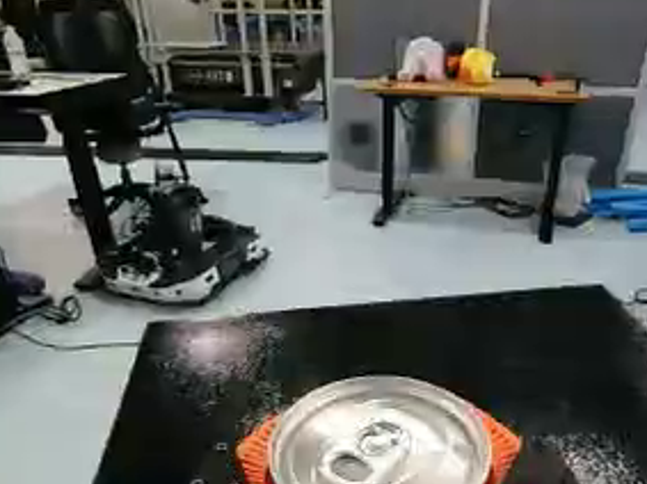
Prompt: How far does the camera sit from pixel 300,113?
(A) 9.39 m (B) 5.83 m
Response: B

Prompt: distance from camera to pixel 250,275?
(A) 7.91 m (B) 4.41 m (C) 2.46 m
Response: C

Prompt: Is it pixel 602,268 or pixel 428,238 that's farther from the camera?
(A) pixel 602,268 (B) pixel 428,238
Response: B

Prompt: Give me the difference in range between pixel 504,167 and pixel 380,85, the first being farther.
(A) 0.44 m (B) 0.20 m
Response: A

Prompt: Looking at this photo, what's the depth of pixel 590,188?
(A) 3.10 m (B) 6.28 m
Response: A

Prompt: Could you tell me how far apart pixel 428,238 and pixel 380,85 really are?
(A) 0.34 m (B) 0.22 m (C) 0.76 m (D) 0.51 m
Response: C

